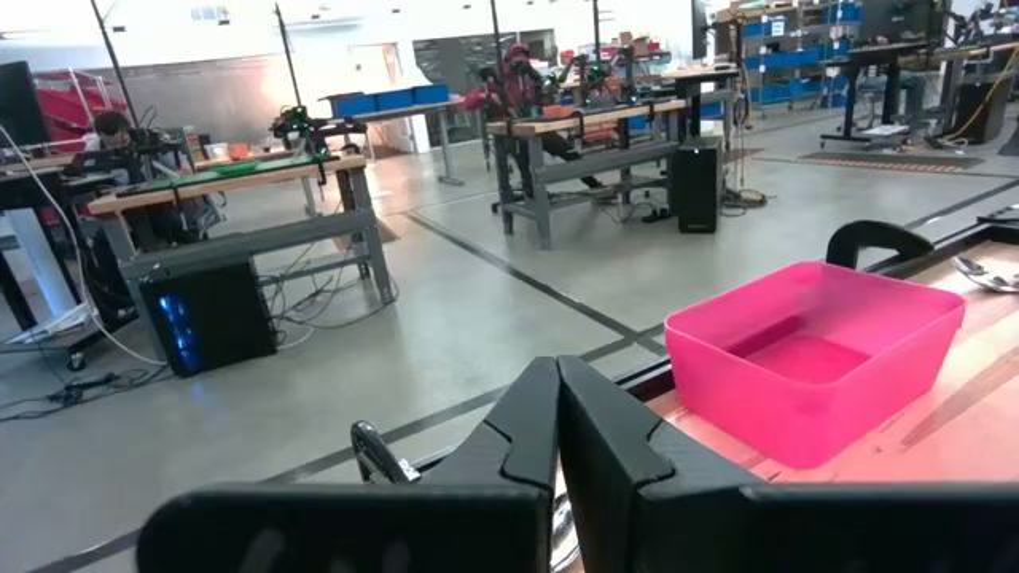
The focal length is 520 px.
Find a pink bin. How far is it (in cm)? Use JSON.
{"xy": [812, 358], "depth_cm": 42.8}
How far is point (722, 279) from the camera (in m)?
2.735
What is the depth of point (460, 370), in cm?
222.3
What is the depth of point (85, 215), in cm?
262.7
